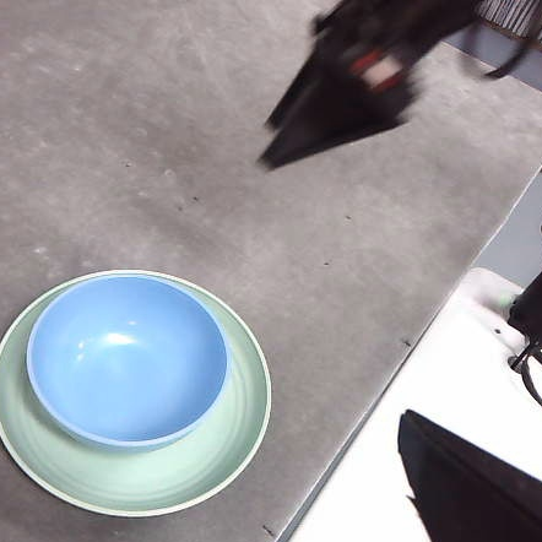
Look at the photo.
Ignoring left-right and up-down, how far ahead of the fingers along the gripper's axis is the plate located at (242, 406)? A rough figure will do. That'd be 26 cm.
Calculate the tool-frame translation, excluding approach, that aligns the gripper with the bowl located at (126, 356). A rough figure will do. Go 6 cm left and 13 cm down.
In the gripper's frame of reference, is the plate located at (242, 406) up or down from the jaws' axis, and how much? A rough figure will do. The gripper should go 16 cm down.
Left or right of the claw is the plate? Right.
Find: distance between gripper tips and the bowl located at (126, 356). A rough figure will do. About 32 cm straight-line.
